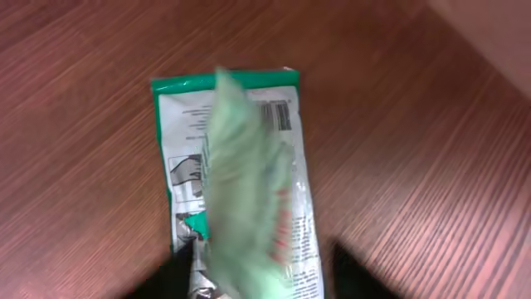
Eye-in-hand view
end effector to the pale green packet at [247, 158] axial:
0.130 m
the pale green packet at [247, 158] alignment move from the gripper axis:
left 0.013 m, down 0.030 m
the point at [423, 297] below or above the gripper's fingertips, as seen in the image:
below
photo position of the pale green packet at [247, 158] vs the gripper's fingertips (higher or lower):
higher
